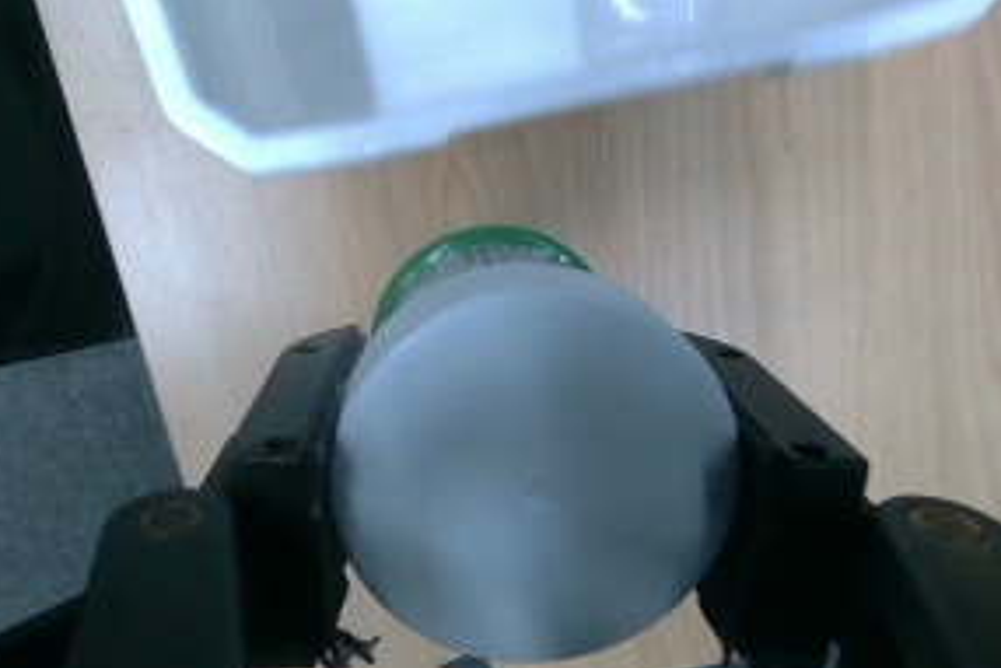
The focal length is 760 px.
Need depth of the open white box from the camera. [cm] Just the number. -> 27.3
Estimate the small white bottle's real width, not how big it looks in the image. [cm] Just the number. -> 4.2
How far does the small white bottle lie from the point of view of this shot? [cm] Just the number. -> 7.8
